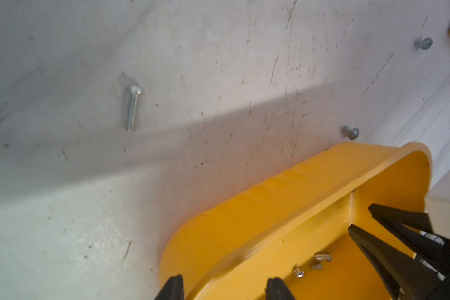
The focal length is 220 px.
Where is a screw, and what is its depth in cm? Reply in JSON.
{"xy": [136, 91], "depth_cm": 11.9}
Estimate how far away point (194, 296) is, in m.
0.10
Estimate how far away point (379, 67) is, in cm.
22.3
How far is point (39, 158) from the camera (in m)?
0.11
